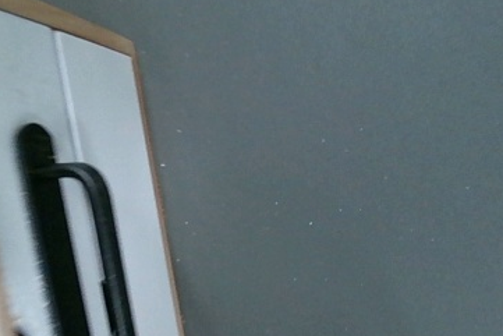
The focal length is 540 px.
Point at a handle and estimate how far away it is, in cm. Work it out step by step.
Pixel: (42, 174)
Endpoints: (56, 322), (129, 307)
Size in pixels = √((129 − 56)² + (322 − 307)²) = 75 px
Physical size ≈ 3.5 cm
Distance from the camera = focal length × physical size ÷ size in pixels = 540 × 3.5 ÷ 75 = 25.2 cm
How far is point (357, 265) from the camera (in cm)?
39.1
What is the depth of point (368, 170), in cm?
37.8
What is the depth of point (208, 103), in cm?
39.6
